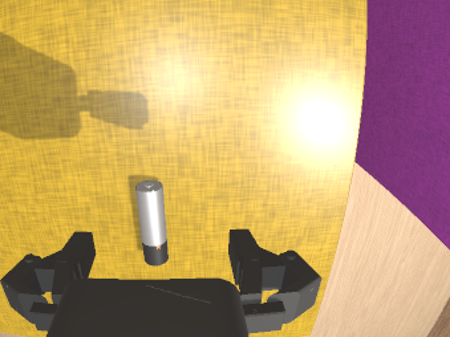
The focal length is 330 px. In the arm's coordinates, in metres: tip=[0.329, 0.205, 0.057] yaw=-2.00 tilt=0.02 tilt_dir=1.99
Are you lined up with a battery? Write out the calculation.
Battery: at (151, 222)
Going straight down, the gripper lands at: (169, 156)
Gap right in the image ~ -0.015 m
Gap up in the image ~ -0.045 m
Image right, in the arm's axes = (cos(yaw), sin(yaw)) = (cos(-2.00), sin(-2.00)) = (-0.416, -0.909)
Image up, in the arm's axes = (-sin(yaw), cos(yaw)) = (0.909, -0.416)
Move = gap right * image right + gap up * image up = -0.015 * (-0.416, -0.909) + (-0.045) * (0.909, -0.416) = (-0.035, 0.032) m
New position = tip + move = (0.329, 0.205) + (-0.035, 0.032) = (0.294, 0.237) m
Length of the move = sqrt((-0.035)**2 + 0.032**2) = 0.047 m
Lined up (within 0.02 m)? 0.047 >= 0.02, so no
